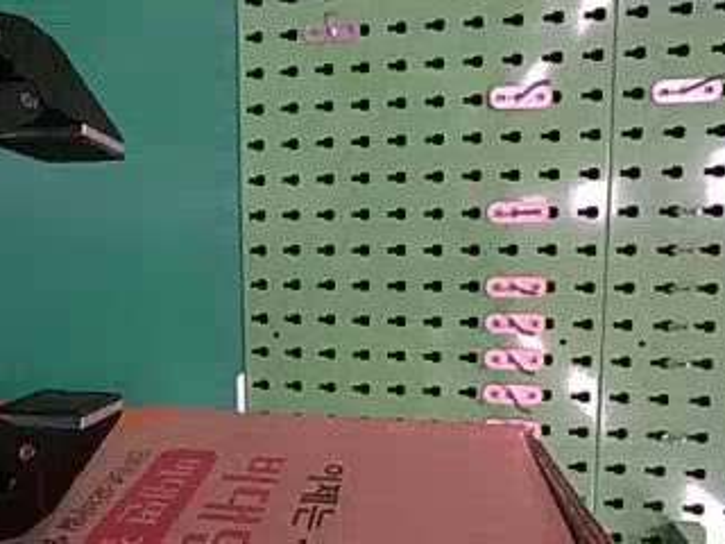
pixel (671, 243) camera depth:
23.6 in
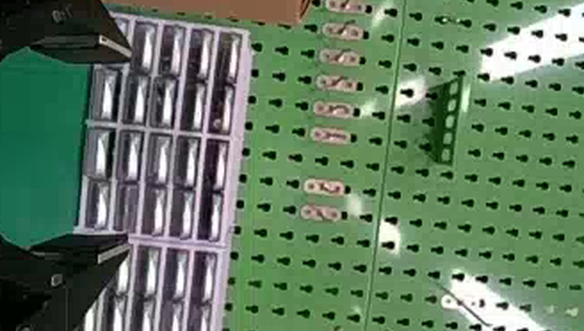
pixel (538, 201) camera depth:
28.5 in
